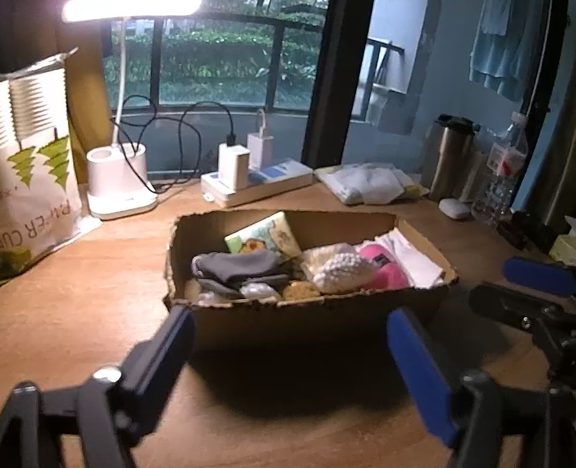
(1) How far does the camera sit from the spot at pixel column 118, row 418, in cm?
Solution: 6.2 centimetres
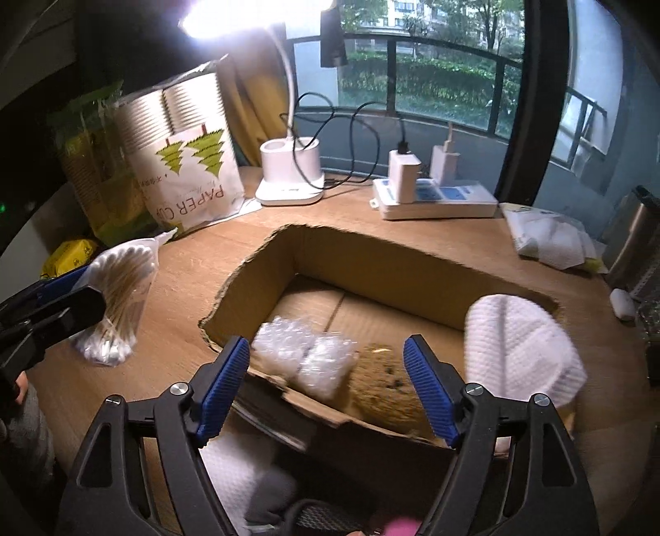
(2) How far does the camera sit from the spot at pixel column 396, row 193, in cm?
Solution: 30.9 centimetres
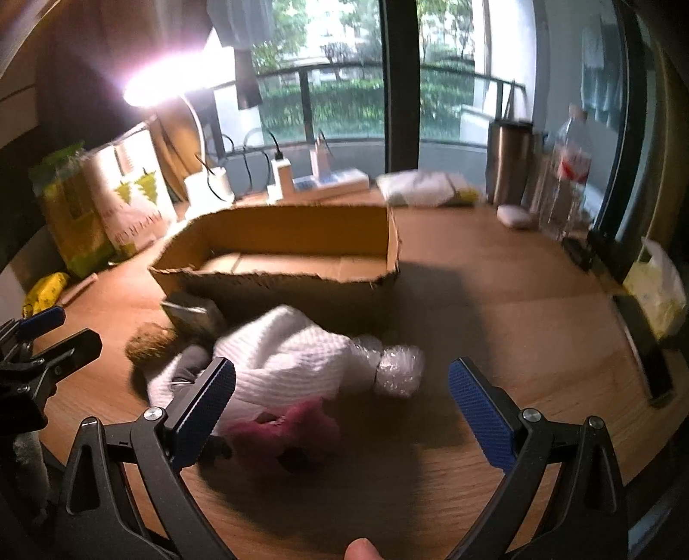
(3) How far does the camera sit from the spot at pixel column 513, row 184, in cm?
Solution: 37.6 centimetres
